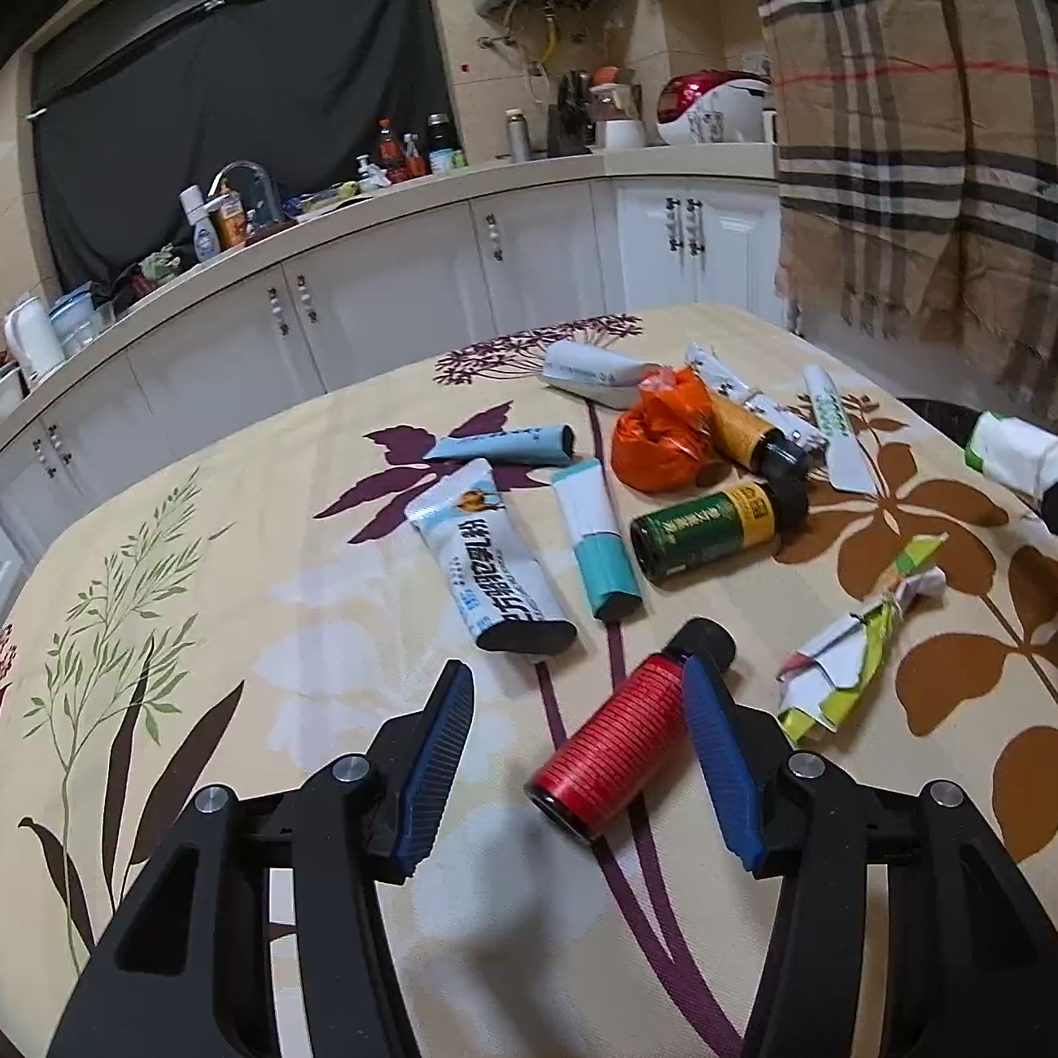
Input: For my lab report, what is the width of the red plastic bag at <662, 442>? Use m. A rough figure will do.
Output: Approximately 0.04 meters.
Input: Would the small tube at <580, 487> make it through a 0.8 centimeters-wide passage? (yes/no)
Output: No.
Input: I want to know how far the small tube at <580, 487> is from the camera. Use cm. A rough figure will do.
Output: I'd estimate 22 centimeters.
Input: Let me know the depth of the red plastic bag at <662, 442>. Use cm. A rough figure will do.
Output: Roughly 21 centimeters.
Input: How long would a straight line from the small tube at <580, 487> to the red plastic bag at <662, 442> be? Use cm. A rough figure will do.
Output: Looks like 4 centimeters.
